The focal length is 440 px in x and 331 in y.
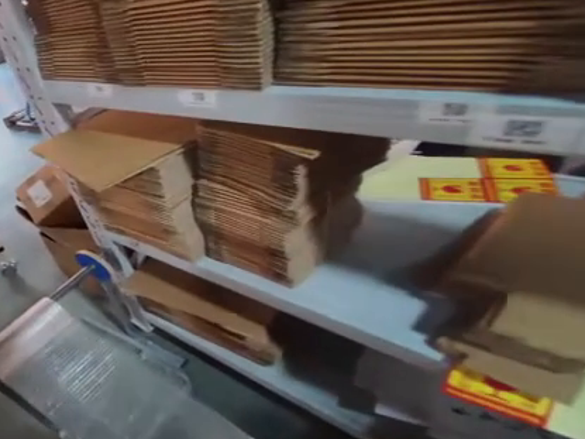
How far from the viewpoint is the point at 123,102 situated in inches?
27.26

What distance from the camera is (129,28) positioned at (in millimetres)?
545

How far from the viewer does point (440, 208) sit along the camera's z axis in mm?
1176

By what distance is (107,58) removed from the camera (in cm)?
59.4

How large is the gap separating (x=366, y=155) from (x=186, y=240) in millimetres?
342

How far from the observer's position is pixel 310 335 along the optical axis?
1290 millimetres

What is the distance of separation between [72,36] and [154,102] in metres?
0.19

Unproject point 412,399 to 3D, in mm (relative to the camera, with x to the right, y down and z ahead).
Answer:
(202, 476, 1200)

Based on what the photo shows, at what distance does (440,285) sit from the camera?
3.213 ft

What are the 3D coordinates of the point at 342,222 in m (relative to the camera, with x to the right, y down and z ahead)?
(0.078, 0.007, 0.986)

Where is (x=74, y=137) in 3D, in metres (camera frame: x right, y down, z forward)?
(-0.353, -0.203, 0.783)

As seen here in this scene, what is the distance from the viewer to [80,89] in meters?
0.70

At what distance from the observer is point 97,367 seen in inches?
38.57

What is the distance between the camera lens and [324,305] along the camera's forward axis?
951 mm

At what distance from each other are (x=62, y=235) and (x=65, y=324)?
18.79 inches
